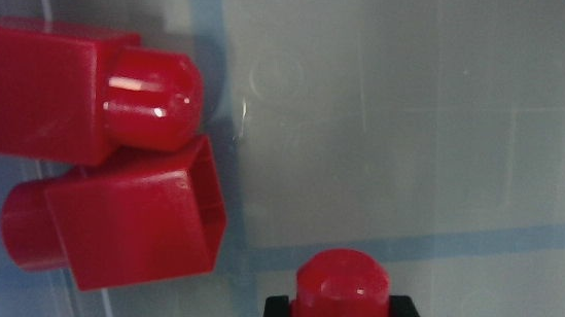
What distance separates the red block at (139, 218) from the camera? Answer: 0.120 m
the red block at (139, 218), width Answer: 0.032 m
